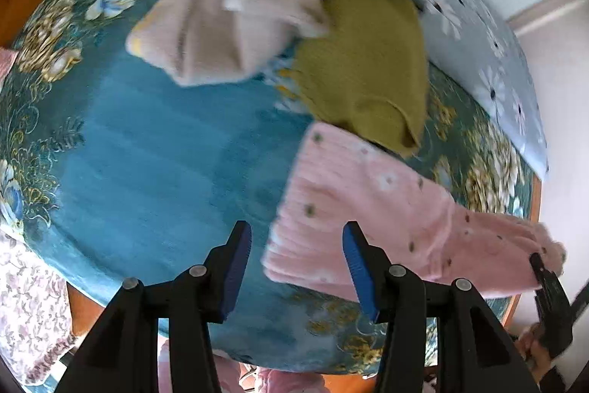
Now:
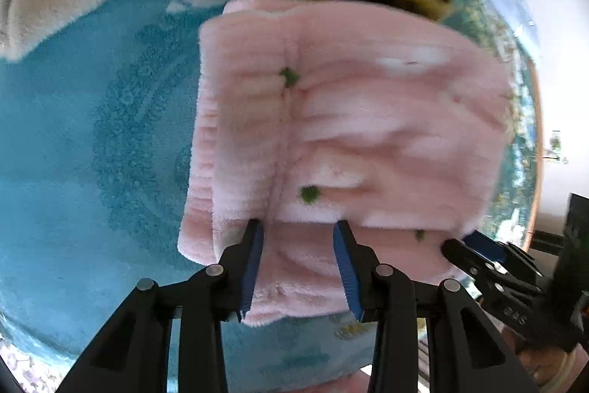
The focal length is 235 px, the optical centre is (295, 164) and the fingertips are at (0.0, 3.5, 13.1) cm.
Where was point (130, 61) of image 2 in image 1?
[250, 127]
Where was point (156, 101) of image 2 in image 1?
[260, 154]
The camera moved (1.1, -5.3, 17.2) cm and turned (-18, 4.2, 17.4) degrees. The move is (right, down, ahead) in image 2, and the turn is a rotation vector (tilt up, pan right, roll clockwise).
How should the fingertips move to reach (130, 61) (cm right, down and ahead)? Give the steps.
Match in image 1: (250, 127)
Lens distortion: too large to triangulate
Depth by eye: about 14.4 cm
Right of the camera: about -13.6 cm
Down from the camera: about -8.5 cm
From the fingertips = (right, down, depth) - fingertips = (-13.6, -8.5, 14.4) - (0.0, 3.5, 13.1) = (-13.6, -12.0, 1.3) cm
Between the fingers? no
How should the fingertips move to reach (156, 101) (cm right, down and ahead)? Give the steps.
Match in image 1: (260, 154)
Lens distortion: too large to triangulate
Depth by eye: about 15.3 cm
Right of the camera: about -10.7 cm
Down from the camera: about -4.9 cm
From the fingertips = (right, down, depth) - fingertips = (-10.7, -4.9, 15.3) - (0.0, 3.5, 13.1) = (-10.7, -8.4, 2.2) cm
Between the fingers? no
